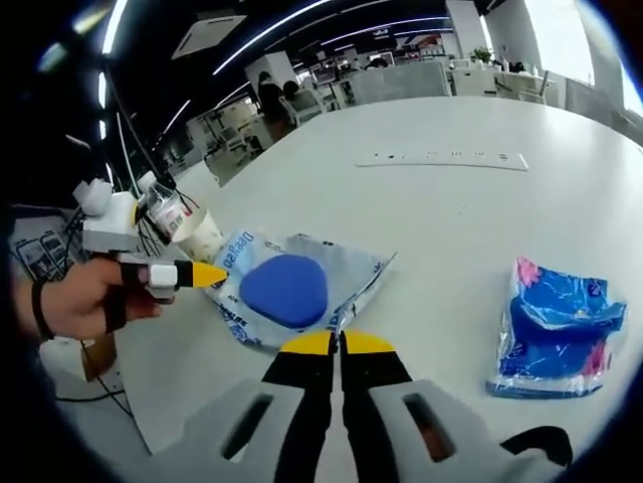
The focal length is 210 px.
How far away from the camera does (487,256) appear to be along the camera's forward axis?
0.161 metres

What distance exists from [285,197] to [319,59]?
353.6 centimetres

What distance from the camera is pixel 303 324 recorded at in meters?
0.167

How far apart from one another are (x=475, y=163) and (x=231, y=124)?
213.07 inches

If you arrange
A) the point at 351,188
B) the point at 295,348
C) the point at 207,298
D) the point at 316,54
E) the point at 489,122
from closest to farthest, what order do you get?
the point at 295,348 → the point at 207,298 → the point at 351,188 → the point at 489,122 → the point at 316,54

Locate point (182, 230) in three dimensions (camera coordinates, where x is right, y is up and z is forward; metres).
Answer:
(-0.225, 0.006, 0.261)

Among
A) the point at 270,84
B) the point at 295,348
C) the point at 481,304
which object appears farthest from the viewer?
the point at 270,84

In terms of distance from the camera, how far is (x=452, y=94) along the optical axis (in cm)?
199.2

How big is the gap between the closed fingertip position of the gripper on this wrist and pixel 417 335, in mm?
59

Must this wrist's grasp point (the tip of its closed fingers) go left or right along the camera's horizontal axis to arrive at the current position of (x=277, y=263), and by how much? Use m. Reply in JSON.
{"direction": "left", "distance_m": 0.071}

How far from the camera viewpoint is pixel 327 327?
0.162 m

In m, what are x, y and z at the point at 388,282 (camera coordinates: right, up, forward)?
(0.051, -0.043, 0.186)

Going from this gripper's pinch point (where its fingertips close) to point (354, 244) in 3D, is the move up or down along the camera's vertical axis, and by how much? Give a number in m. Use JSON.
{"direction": "up", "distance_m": 0.045}

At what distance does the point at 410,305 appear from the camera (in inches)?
6.34

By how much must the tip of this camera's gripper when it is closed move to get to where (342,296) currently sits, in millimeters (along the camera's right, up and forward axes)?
(-3, 2, 53)

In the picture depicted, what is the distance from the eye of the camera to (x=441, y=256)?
7.21 inches

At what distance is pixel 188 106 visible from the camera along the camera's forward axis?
137.97 inches

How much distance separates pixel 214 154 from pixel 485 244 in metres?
5.271

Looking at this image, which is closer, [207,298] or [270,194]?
[207,298]

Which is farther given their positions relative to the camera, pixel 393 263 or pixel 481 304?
pixel 393 263

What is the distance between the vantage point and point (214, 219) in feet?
1.461

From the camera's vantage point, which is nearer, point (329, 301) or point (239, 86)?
point (329, 301)

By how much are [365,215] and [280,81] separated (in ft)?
16.931

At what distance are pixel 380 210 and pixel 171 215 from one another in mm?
300

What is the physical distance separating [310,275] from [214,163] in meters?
5.003

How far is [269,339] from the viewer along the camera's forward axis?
0.557 ft

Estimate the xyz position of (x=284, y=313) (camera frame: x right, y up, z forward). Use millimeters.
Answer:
(-43, -70, 178)
